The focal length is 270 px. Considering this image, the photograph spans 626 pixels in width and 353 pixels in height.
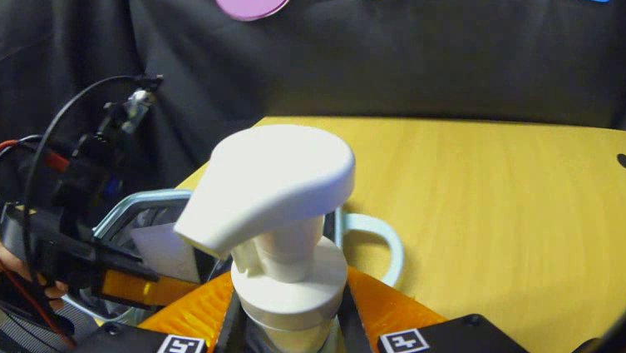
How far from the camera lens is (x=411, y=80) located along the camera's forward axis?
50.9cm

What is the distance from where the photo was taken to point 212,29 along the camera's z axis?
0.58 metres

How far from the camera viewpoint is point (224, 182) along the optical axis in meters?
0.07

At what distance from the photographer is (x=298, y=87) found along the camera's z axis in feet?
2.08

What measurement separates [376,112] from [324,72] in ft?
0.54

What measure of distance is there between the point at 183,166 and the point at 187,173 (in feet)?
0.12

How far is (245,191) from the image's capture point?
64 millimetres

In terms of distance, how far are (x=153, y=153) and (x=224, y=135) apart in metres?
0.29

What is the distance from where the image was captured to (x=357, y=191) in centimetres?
45.1

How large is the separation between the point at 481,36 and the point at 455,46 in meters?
0.07

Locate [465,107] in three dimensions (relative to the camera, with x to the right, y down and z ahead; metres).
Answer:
(0.341, -0.161, 0.496)

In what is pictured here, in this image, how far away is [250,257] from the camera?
3.67 inches

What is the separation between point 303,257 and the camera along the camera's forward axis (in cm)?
8.7

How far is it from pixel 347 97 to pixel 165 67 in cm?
58.0

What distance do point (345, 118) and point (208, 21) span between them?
0.48 metres

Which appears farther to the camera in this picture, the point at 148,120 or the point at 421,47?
the point at 148,120

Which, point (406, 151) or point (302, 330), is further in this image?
point (406, 151)

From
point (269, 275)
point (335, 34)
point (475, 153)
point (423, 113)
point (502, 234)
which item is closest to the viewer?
point (269, 275)

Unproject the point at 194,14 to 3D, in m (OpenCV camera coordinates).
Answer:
(-0.325, -0.508, 0.552)

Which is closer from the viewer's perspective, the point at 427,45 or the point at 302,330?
the point at 302,330

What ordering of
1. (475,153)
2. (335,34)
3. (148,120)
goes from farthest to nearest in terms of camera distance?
1. (148,120)
2. (335,34)
3. (475,153)

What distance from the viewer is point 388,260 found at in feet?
1.07

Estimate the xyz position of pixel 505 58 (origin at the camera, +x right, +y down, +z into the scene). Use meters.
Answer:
(0.397, -0.251, 0.377)
